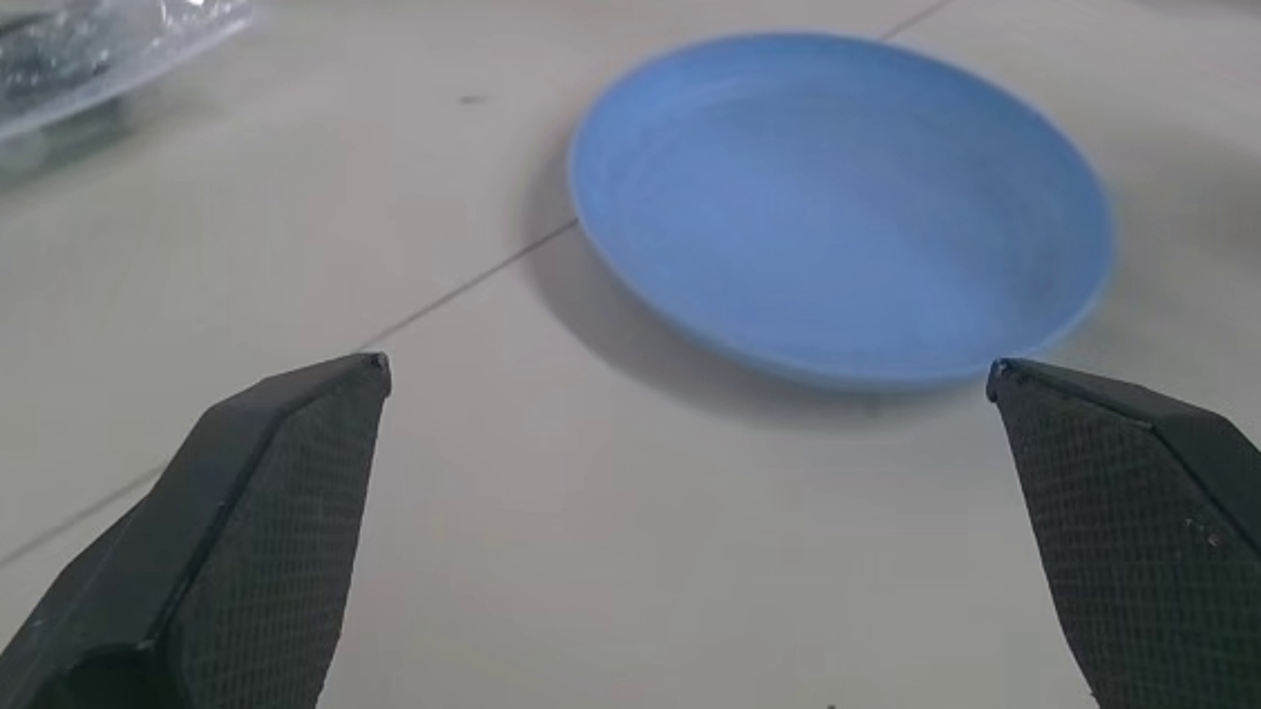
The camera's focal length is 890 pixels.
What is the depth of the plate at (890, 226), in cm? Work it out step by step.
Physical size ≈ 18.8 cm
Endpoints: (578, 135), (1101, 289)
Size in pixels = √((1101 - 578)² + (289 - 135)²) = 545 px
Distance from the camera = focal length × physical size / size in pixels = 890 × 18.8 / 545 = 30.7 cm
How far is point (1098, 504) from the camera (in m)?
0.082
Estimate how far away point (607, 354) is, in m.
0.286
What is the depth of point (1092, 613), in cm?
8.3
